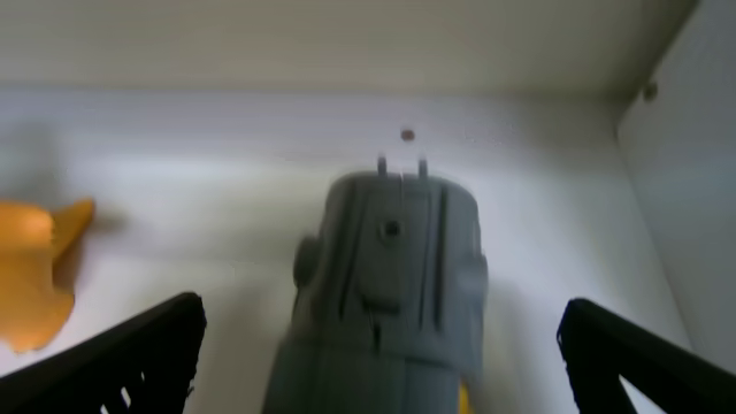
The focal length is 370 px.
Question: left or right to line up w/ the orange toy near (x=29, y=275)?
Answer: I'm going with left.

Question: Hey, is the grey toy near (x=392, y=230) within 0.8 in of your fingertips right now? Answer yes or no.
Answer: no

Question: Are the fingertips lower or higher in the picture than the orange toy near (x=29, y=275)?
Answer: The fingertips are lower in the picture.

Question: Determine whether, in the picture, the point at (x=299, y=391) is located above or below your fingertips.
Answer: The point at (x=299, y=391) appears below the fingertips in the picture.

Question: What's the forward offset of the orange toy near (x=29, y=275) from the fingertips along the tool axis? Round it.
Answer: 3 cm along the approach axis.

